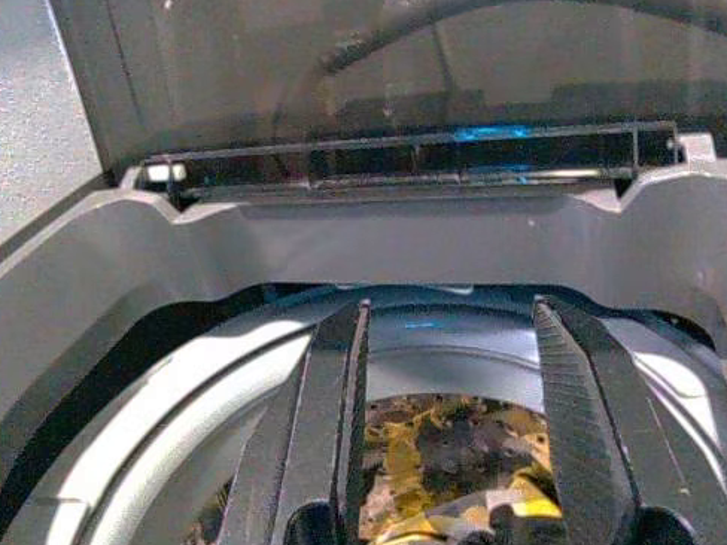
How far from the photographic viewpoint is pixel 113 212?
404 millimetres

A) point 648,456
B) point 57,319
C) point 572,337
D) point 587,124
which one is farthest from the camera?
point 57,319

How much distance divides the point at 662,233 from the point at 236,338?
0.309m

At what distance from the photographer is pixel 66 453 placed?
40.1cm

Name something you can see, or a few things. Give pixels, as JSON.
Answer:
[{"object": "yellow-and-dark patterned garment", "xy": [429, 460]}]

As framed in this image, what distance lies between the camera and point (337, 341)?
9.0 cm

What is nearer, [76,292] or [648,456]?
[648,456]

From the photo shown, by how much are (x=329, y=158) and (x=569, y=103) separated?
0.147 metres

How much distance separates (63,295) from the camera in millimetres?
382

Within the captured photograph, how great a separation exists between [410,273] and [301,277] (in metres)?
0.080

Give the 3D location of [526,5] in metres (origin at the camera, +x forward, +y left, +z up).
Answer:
(0.316, -0.089, 0.145)

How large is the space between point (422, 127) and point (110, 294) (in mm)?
234

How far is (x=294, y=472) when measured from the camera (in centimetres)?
7.3

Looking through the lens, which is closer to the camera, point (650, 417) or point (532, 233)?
point (650, 417)

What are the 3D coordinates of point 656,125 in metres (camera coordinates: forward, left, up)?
(0.307, -0.154, 0.077)

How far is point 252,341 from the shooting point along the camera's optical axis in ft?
1.542

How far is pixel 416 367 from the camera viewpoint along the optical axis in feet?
1.629

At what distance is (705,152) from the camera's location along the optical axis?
29.7 centimetres
